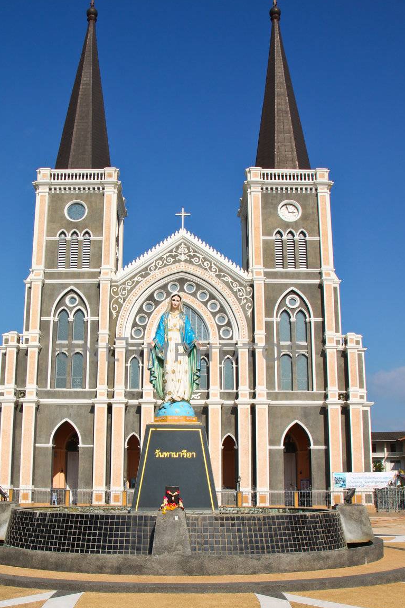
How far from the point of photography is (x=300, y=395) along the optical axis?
39.3m

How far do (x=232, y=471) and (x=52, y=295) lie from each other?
16474 mm

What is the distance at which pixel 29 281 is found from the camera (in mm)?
40786

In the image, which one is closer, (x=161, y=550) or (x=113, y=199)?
(x=161, y=550)

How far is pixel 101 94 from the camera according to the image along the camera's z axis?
47769mm

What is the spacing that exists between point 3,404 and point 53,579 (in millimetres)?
30133

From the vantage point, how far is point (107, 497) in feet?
122

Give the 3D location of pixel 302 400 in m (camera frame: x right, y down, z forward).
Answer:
(6.09, 5.90, 39.10)

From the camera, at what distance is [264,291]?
40961 mm

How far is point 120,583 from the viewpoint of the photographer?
9.40 metres

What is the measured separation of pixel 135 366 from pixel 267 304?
364 inches

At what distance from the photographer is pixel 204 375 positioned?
4041 cm

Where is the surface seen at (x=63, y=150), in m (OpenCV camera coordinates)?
(-9.68, -10.64, 45.10)

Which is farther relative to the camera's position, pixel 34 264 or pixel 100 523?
pixel 34 264

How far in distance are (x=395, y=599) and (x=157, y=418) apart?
26.2 feet

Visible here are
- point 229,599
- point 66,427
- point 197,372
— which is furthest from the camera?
point 66,427

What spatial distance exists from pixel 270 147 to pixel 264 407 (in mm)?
18338

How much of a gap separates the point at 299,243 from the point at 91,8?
970 inches

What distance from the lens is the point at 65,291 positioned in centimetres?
4098

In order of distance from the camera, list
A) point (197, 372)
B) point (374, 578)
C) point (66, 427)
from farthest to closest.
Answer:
point (66, 427), point (197, 372), point (374, 578)

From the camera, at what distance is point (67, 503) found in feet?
120

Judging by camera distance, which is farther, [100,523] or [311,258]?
[311,258]

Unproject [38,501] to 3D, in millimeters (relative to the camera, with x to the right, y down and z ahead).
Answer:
(-9630, 11622, 36678)
